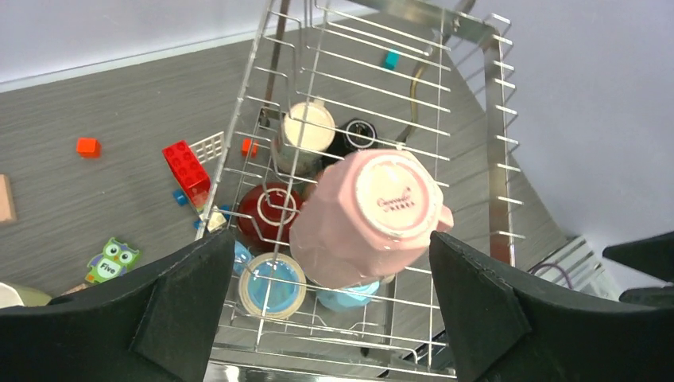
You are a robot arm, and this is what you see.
Q: in terms of distance from the camera, is the small green toy at pixel 110,264 farther or closer than the pink cup at pixel 373,210? Answer in JSON.
A: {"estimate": "farther"}
Q: The pink cup at pixel 373,210 doesn't move. Which way, right or left, does the small green toy at pixel 110,264 need to travel in the image to reach it? Answer in JSON.
A: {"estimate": "right"}
Q: width of the pink cup at pixel 373,210 less than 7 inches? Answer in JSON.
A: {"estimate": true}
